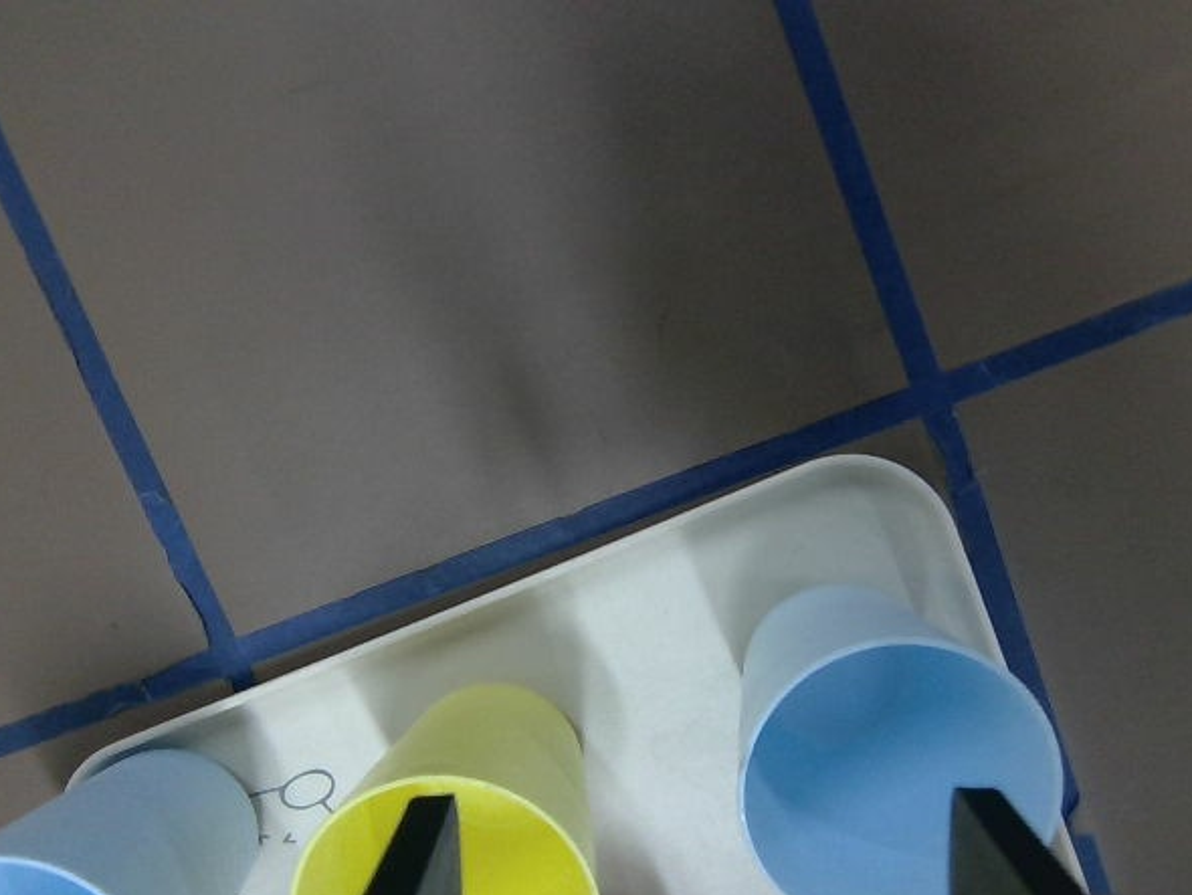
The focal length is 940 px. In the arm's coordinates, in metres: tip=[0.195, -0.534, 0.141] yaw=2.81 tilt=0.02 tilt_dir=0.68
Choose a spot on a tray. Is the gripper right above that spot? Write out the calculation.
Tray: at (629, 635)
Where the gripper would land: (675, 609)
Gap right in the image ≈ -0.015 m
Gap up in the image ≈ -0.008 m
Image right, in the arm's axes = (cos(yaw), sin(yaw)) = (cos(2.81), sin(2.81)) = (-0.946, 0.326)
Image up, in the arm's axes = (-sin(yaw), cos(yaw)) = (-0.326, -0.946)
Move = gap right * image right + gap up * image up = -0.015 * (-0.946, 0.326) + (-0.008) * (-0.326, -0.946) = (0.017, 0.003) m
Goal = tip + move = (0.195, -0.534) + (0.017, 0.003) = (0.212, -0.531) m
Distance to move = sqrt(0.017^2 + 0.003^2) = 0.017 m
Lined up (within 0.02 m)? 0.017 < 0.02, so yes
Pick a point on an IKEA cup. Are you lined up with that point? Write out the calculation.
IKEA cup: at (489, 746)
Where the gripper would land: (675, 609)
Gap right in the image ≈ -0.050 m
Gap up in the image ≈ -0.019 m
Image right, in the arm's axes = (cos(yaw), sin(yaw)) = (cos(2.81), sin(2.81)) = (-0.946, 0.326)
Image up, in the arm's axes = (-sin(yaw), cos(yaw)) = (-0.326, -0.946)
Move = gap right * image right + gap up * image up = -0.050 * (-0.946, 0.326) + (-0.019) * (-0.326, -0.946) = (0.053, 0.002) m
Goal = tip + move = (0.195, -0.534) + (0.053, 0.002) = (0.248, -0.532) m
Distance to move = sqrt(0.053^2 + 0.002^2) = 0.053 m
Lined up (within 0.02 m)? 0.053 >= 0.02, so no
